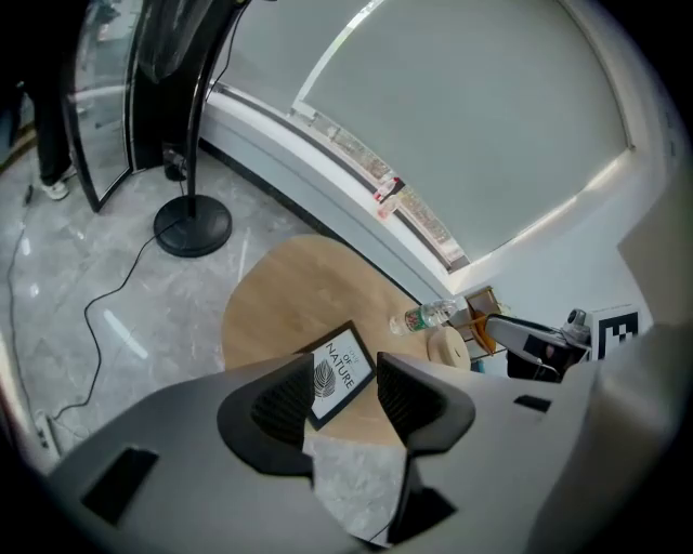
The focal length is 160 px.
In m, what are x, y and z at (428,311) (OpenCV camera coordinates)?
(0.221, 0.099, 0.419)

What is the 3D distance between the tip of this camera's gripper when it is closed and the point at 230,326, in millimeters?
287

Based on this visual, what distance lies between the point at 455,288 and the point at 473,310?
1.080 ft

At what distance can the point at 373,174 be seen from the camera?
4.034 ft

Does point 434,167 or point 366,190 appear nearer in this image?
point 434,167

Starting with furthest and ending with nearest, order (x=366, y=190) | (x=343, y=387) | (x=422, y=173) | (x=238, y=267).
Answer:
(x=366, y=190) → (x=422, y=173) → (x=238, y=267) → (x=343, y=387)

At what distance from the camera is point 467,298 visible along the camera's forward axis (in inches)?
52.98

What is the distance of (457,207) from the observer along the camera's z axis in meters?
1.063

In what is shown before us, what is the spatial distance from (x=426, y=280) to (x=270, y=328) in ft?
4.320

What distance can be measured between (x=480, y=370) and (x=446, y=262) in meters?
1.349

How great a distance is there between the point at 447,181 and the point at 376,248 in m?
0.727

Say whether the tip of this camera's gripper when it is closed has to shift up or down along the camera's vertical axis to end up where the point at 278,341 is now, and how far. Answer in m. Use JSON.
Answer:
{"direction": "down", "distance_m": 0.084}

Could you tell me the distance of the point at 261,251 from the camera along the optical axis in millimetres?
954

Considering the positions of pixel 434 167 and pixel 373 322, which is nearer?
pixel 373 322

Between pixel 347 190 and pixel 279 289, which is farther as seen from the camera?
pixel 347 190

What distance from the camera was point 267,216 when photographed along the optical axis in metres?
1.087

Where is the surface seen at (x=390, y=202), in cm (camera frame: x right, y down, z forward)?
(29.2, -49.6, 105.0)

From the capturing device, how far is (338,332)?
1.272 feet

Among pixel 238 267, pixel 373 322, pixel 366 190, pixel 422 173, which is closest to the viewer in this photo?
pixel 373 322

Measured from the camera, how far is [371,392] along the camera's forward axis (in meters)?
0.366

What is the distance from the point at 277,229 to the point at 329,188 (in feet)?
1.513

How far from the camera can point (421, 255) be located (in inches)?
50.03

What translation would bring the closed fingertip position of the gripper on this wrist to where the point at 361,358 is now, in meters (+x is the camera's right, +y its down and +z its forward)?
(0.026, 0.158, 0.278)

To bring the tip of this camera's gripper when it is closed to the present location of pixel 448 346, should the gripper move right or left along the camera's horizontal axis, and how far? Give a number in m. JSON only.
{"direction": "right", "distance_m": 0.374}

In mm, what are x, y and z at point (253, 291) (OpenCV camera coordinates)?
(-205, 36, 330)

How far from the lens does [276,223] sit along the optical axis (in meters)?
1.107

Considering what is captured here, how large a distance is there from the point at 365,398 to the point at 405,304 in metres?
0.396
